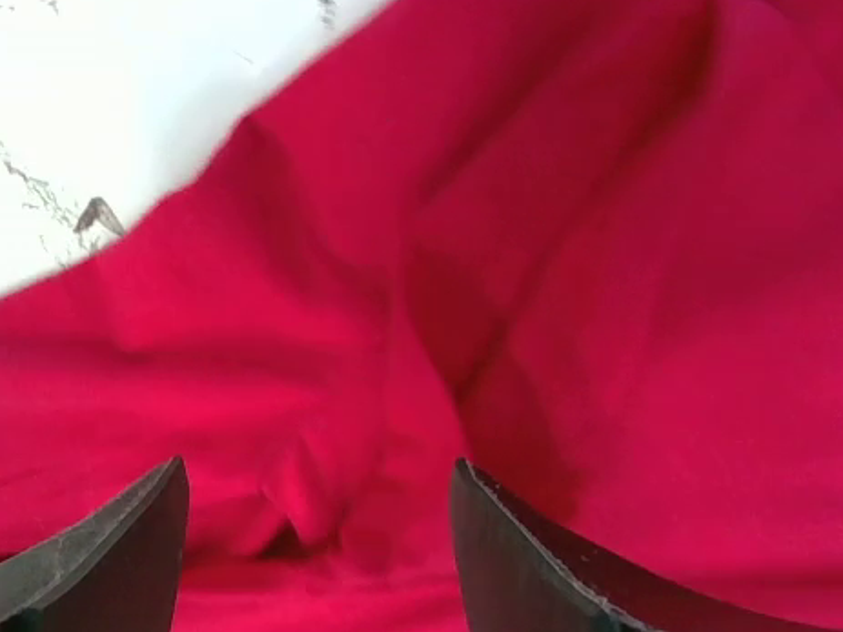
How far is the red cloth near <568, 230> from where the fingertips are? -> 8.7 cm
